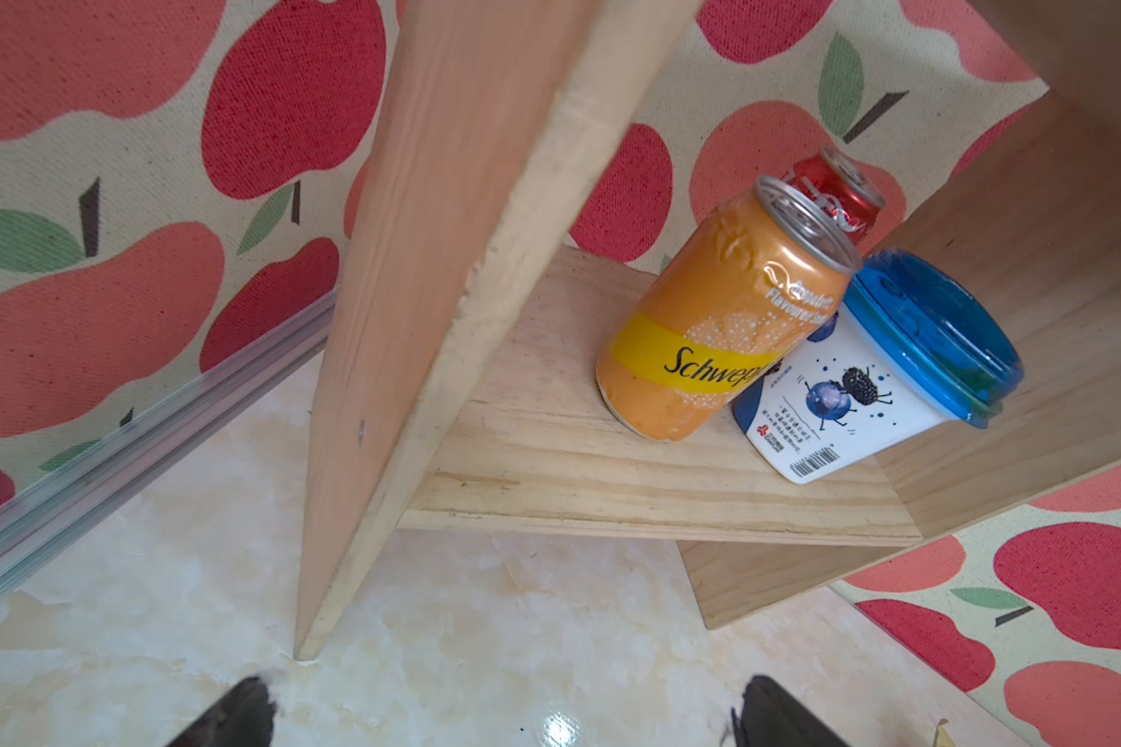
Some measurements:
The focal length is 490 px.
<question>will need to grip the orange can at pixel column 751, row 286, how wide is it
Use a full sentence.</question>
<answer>In reality, the orange can at pixel column 751, row 286 is 6.2 centimeters wide.</answer>
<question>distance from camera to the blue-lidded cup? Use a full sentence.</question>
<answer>From the viewpoint of this photo, the blue-lidded cup is 23.4 centimeters away.</answer>
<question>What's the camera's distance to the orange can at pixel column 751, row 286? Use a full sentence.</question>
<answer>The depth at the orange can at pixel column 751, row 286 is 19.6 centimeters.</answer>
